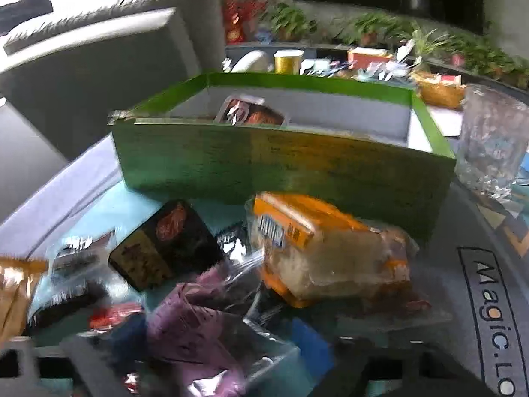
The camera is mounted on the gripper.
What size is the black square sachet along its longest edge? I need it in cm. Roughly is fine. Leave out the unit.
6
How far back from the lens is the black square sachet? I need it in cm. Roughly is fine. Leave out the unit.
18
